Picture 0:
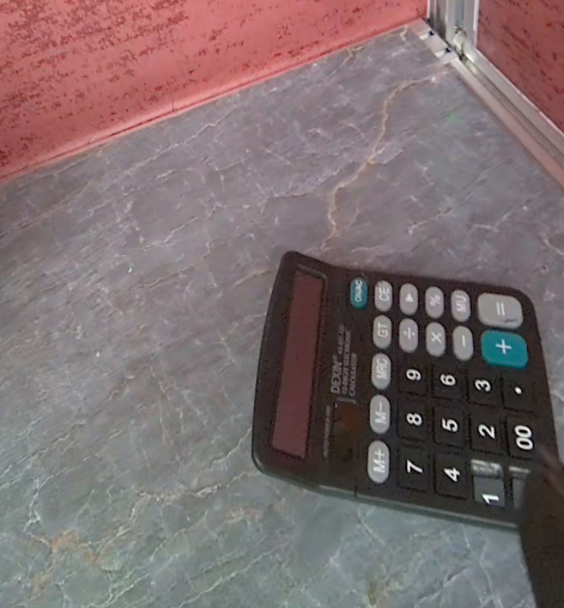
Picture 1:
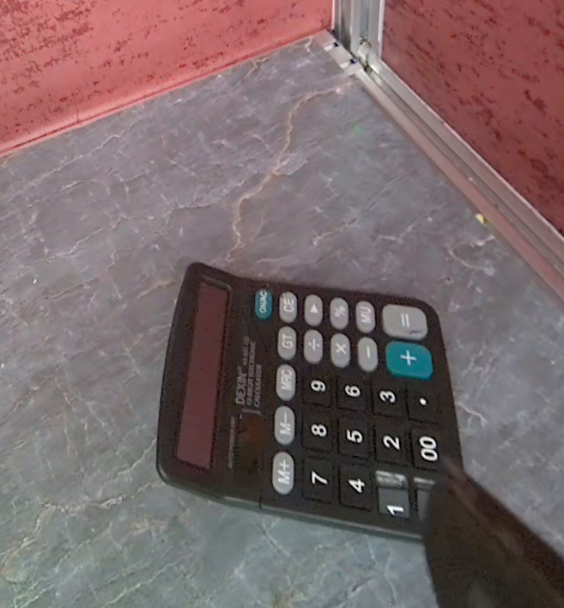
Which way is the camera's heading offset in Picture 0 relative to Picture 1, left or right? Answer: left
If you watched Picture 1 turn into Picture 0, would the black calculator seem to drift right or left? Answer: right
